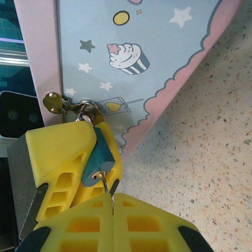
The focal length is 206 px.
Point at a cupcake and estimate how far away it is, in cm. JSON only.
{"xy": [129, 58], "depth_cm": 9.3}
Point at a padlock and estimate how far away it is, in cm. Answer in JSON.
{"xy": [98, 160], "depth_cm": 10.6}
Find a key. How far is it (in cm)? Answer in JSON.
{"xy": [105, 183], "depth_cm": 11.8}
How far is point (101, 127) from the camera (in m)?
0.115
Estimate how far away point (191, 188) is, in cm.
17.2
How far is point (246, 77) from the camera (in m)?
0.127
